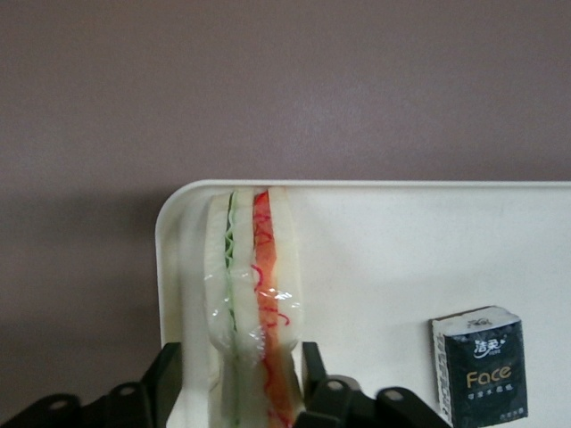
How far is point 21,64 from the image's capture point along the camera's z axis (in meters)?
0.204

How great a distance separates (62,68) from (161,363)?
0.186 meters

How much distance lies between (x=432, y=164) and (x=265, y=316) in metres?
0.160

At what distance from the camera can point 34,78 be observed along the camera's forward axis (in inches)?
8.09

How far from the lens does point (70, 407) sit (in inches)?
3.93

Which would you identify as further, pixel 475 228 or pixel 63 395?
pixel 475 228

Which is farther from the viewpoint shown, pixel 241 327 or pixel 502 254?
pixel 502 254

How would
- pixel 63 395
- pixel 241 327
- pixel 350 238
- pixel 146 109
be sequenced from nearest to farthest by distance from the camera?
pixel 63 395
pixel 241 327
pixel 146 109
pixel 350 238

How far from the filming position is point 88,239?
0.220 meters

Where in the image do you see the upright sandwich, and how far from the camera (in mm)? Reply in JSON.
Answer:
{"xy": [254, 293], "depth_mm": 160}

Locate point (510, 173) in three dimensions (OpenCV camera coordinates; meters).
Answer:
(0.160, -0.032, 0.247)

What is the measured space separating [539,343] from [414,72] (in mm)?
225

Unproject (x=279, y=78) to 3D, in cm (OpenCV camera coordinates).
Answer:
(-0.5, -8.9, 22.1)

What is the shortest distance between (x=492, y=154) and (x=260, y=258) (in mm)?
187

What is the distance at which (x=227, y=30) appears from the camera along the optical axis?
0.214 metres

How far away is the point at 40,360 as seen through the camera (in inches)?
8.87

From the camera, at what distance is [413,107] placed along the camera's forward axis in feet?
0.767

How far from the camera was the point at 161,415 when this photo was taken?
0.122 metres
